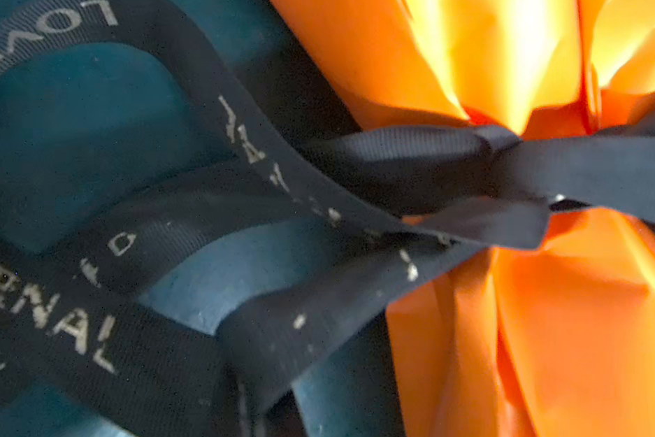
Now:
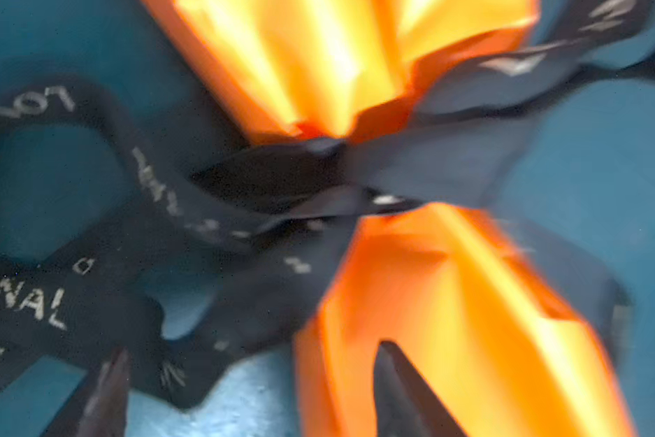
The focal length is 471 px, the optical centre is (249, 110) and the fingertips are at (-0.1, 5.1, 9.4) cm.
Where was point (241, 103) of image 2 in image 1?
[380, 62]
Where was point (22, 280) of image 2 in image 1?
[55, 291]
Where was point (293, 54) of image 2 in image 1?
[478, 3]
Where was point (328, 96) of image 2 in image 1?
[509, 72]
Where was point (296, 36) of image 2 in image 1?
out of view
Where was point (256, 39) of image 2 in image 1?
out of view
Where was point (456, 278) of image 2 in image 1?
[651, 318]
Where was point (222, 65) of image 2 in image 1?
out of view
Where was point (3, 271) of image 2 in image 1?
[26, 271]
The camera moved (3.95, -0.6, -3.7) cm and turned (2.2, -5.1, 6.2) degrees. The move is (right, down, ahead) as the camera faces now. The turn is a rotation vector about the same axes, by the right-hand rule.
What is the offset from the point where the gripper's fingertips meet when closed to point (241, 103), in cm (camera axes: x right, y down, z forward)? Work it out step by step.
In image 1: (380, 62)
Lens distortion: small
Without the rotation = (380, 62) rotated by (-2.2, 5.1, -6.2) degrees = (421, 63)
Disparity in x = 421 - 241 = 180 px
Pixels from centre = 421 - 249 = 172 px
Depth = (focal length * move right - pixels from centre * move ahead) / disparity = (471 * 3.95 - 172 * (-3.7)) / 180 = (1860.45 - (-636.4)) / 180 = 2496.85 / 180 = 13.9 cm
Right of the camera = (x - centre x) * depth / focal length = (241 - 249) * 13.9 / 471 = -0.2 cm
Down from the camera = (y - centre y) * depth / focal length = (103 - 110) * 13.9 / 471 = -0.2 cm
From the fingertips = (right, down, depth) - fingertips = (-0.2, -0.2, 13.9) - (-0.1, 5.1, 9.4) = (-0.1, -5.3, 4.5) cm
Between the fingers? no
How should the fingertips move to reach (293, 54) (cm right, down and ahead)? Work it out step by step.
In image 1: (478, 3)
Lens distortion: small
Without the rotation = (478, 3) rotated by (-2.2, 5.1, -6.2) degrees = (517, -10)
Disparity in x = 517 - 293 = 224 px
Pixels from centre = 517 - 249 = 268 px
Depth = (focal length * move right - pixels from centre * move ahead) / disparity = (471 * 3.95 - 268 * (-3.7)) / 224 = (1860.45 - (-991.6)) / 224 = 2852.05 / 224 = 12.7 cm
Right of the camera = (x - centre x) * depth / focal length = (293 - 249) * 12.7 / 471 = 1.2 cm
Down from the camera = (y - centre y) * depth / focal length = (54 - 110) * 12.7 / 471 = -1.5 cm
From the fingertips = (right, down, depth) - fingertips = (1.2, -1.5, 12.7) - (-0.1, 5.1, 9.4) = (1.3, -6.6, 3.3) cm
Between the fingers? no
